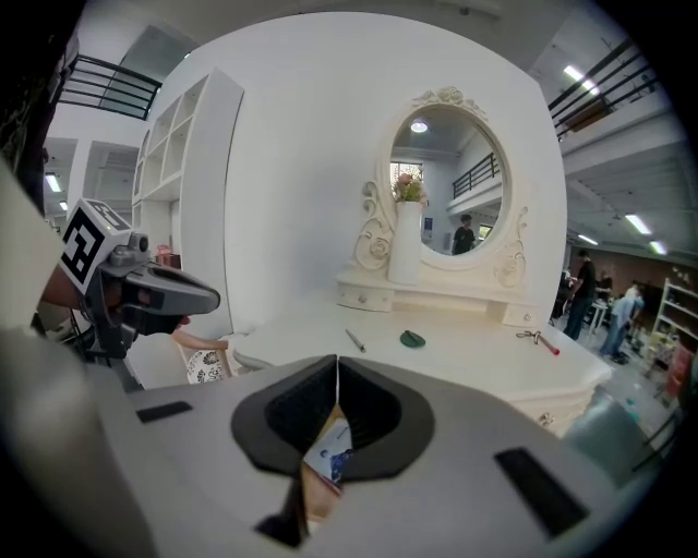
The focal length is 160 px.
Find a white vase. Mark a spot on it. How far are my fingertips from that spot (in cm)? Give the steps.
Where the fingertips would meet: pixel (333, 356), depth: about 10.7 cm
White vase: pixel (406, 251), depth: about 45.5 cm
Forward = object depth - fingertip depth = 45.5 - 10.7 = 34.8 cm
Right of the fingertips: about 18.7 cm
Down from the fingertips: about -13.2 cm
Distance = sqrt(forward^2 + right^2 + down^2) = sqrt(34.8^2 + 18.7^2 + (-13.2)^2) = 41.7 cm
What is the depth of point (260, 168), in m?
0.633
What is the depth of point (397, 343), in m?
0.332
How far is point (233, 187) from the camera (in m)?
0.688
